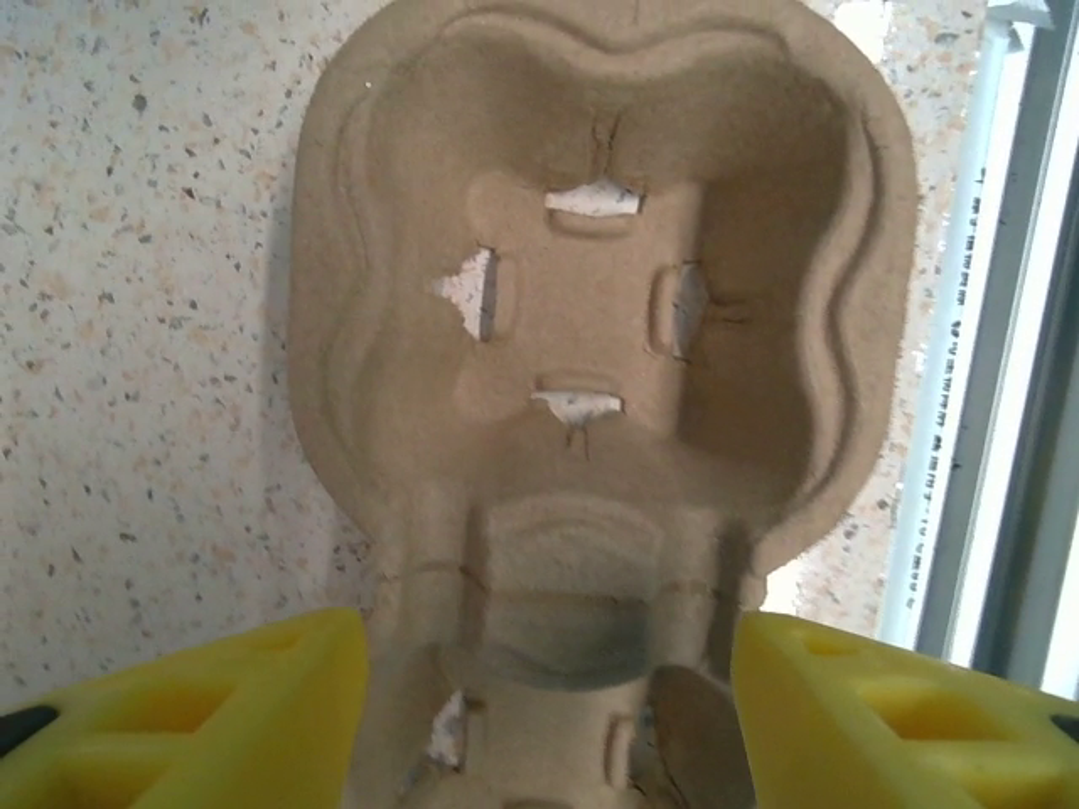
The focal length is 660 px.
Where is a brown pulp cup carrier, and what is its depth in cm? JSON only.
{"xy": [575, 560], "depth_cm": 11.4}
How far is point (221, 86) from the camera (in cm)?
14.9
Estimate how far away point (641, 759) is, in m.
0.16
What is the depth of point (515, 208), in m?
0.15
